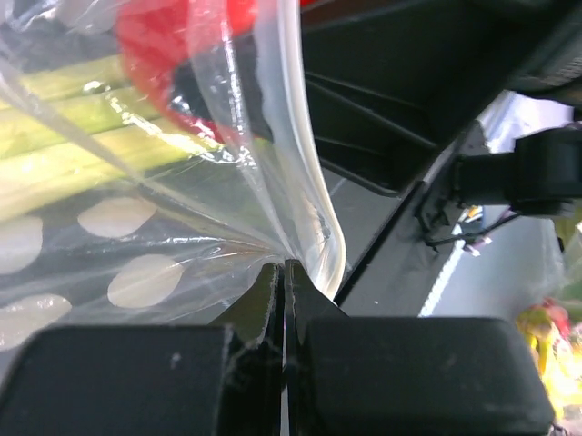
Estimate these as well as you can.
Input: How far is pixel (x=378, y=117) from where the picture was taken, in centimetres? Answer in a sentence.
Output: The camera is separated from pixel (x=378, y=117) by 11.1 centimetres.
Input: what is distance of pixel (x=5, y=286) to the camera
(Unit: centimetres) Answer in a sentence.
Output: The estimated depth of pixel (x=5, y=286) from the camera is 15.6 centimetres.
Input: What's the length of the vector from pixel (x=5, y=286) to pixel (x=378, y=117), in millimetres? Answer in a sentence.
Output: distance from pixel (x=5, y=286) to pixel (x=378, y=117) is roughly 172 millimetres
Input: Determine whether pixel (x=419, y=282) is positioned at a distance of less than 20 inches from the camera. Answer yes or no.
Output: yes
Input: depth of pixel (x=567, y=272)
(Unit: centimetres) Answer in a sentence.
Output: In this image, the depth of pixel (x=567, y=272) is roughly 64.4 centimetres.
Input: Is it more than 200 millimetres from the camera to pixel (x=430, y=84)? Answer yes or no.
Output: no
